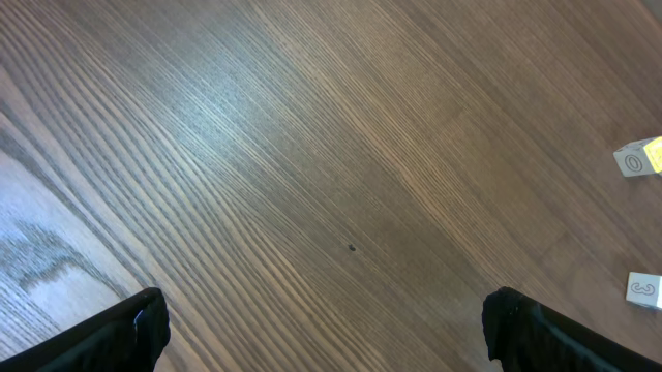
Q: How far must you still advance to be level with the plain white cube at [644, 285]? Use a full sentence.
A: Only counting the approach direction, the plain white cube at [644, 285] is forward of the fingertip plane by 18.5 centimetres.
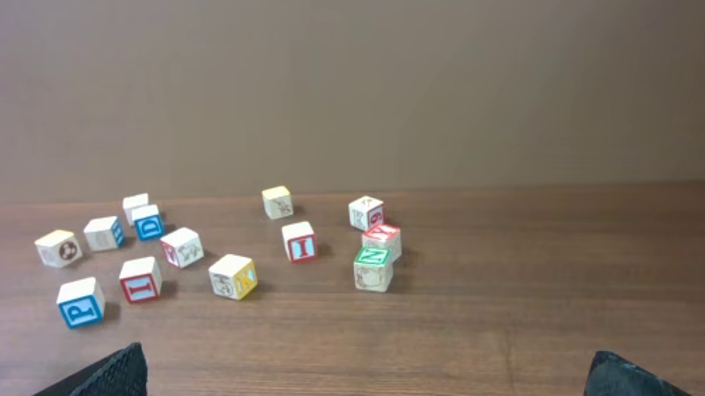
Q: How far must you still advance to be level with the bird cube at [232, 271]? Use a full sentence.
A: Only counting the approach direction, the bird cube at [232, 271] is forward of the fingertip plane by 28.6 centimetres.
